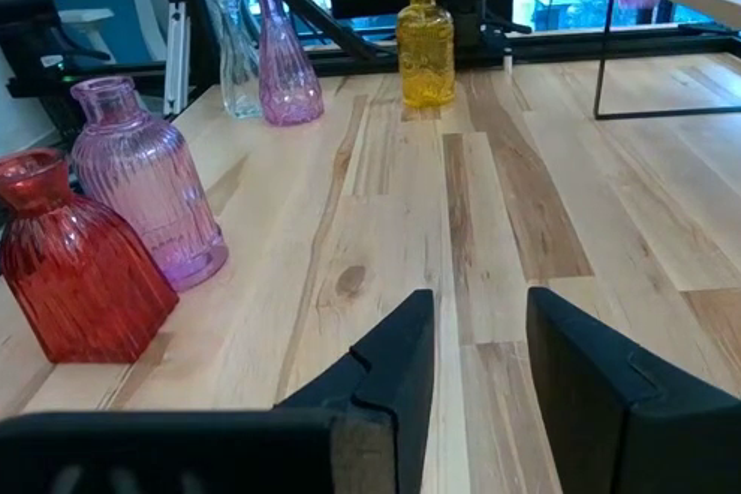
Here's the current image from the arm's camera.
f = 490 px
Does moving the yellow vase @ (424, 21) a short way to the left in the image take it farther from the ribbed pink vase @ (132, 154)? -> no
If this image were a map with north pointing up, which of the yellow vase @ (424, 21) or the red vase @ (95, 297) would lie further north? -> the yellow vase
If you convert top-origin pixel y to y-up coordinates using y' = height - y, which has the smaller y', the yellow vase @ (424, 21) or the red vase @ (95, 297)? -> the red vase
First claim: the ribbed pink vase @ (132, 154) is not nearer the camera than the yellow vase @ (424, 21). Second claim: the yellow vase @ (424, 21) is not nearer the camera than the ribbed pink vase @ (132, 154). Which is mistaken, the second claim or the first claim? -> the first claim
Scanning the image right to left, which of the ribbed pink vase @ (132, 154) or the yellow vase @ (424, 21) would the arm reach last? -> the ribbed pink vase
